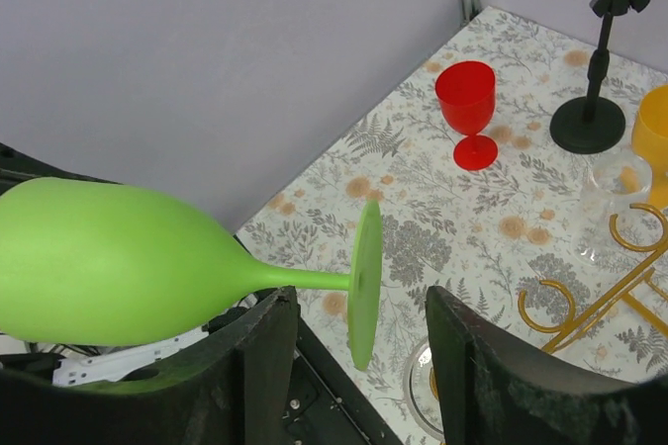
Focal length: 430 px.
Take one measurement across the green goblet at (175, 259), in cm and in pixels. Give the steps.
Actual span: about 6.2 cm
Endpoints: (170, 336), (180, 201)
Span in the image = sqrt((180 - 170)^2 + (336 - 201)^2) = 135 px
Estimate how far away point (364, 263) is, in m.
0.187
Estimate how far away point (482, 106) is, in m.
0.586
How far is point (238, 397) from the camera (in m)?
0.080
